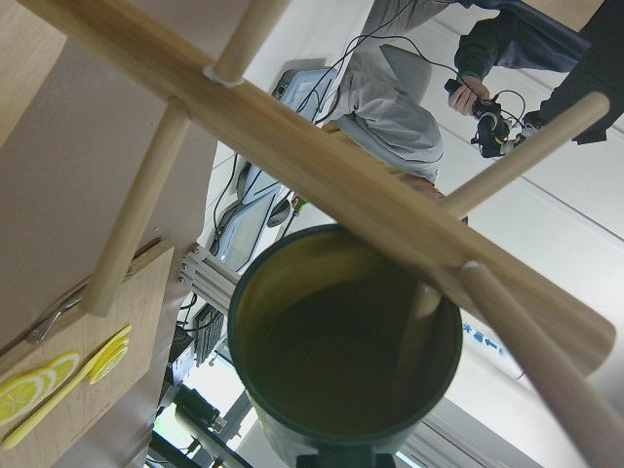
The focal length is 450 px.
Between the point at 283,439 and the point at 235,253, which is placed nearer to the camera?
the point at 283,439

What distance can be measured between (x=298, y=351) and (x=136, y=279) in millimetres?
341

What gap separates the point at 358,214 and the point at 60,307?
370mm

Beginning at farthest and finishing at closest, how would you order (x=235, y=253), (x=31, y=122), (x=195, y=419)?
1. (x=195, y=419)
2. (x=235, y=253)
3. (x=31, y=122)

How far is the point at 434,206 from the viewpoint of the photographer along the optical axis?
16.2cm

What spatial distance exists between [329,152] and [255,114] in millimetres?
32

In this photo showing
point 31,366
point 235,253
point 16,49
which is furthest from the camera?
point 235,253

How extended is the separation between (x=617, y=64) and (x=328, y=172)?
87.2 centimetres

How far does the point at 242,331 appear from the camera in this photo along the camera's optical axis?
0.572 ft

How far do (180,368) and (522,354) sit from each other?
1.247 meters

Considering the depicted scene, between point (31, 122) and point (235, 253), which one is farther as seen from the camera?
point (235, 253)

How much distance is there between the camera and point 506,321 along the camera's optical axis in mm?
123

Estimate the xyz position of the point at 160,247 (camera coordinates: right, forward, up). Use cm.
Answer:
(-17.8, 53.2, -1.2)

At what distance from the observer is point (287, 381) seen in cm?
21.6

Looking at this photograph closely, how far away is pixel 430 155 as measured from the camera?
157.3cm

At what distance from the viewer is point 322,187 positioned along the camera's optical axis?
16.7 centimetres

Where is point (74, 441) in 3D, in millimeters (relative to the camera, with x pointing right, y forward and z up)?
(-346, 657, -298)

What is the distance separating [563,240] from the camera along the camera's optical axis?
236.8 cm

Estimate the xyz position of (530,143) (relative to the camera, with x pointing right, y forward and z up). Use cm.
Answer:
(7.8, 16.2, 3.3)

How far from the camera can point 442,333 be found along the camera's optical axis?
16.7cm

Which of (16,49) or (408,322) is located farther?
(16,49)

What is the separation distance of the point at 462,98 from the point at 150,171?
1182 millimetres

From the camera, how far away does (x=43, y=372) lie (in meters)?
0.430
